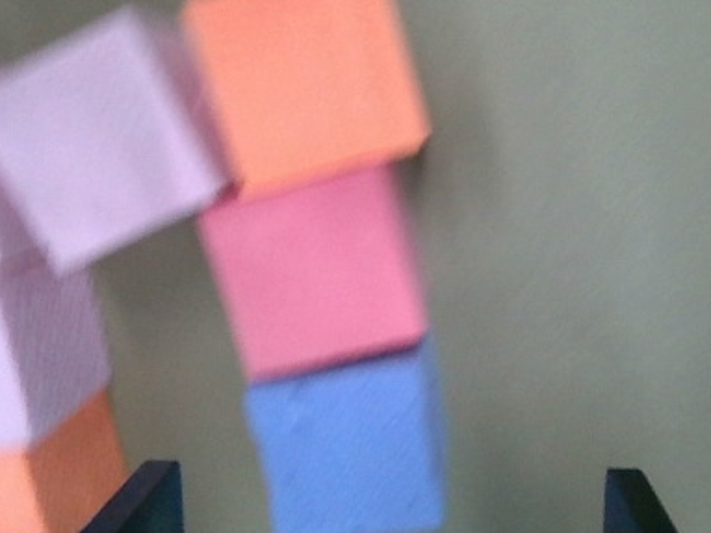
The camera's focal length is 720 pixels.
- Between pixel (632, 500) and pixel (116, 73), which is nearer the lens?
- Pixel (632, 500)
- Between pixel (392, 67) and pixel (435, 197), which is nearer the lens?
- Pixel (392, 67)
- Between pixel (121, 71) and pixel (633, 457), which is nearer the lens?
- Pixel (121, 71)
